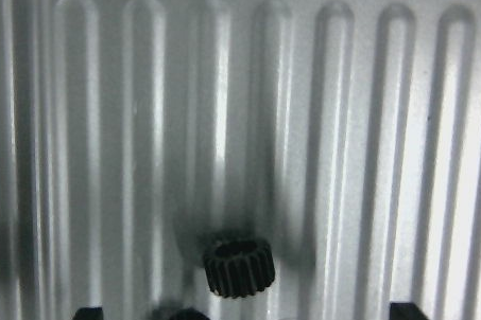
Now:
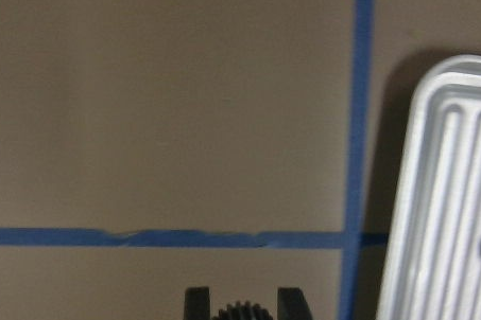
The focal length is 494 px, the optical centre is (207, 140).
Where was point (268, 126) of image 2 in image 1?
out of view
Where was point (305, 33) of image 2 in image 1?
out of view
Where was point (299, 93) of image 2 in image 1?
out of view
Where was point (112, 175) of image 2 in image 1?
out of view
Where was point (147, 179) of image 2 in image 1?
out of view
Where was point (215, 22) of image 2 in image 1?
out of view
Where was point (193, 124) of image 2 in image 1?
out of view
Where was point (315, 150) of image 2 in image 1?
out of view
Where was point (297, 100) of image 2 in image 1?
out of view
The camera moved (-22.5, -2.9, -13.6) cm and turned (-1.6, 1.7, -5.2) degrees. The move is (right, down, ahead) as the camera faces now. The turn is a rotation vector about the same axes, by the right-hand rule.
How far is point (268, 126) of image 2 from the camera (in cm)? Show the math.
Same point in image 1: out of view, so can't triangulate
Depth by eye ≈ 27.8 cm
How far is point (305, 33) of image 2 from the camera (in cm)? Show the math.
Same point in image 1: out of view, so can't triangulate
Depth by eye ≈ 27.0 cm
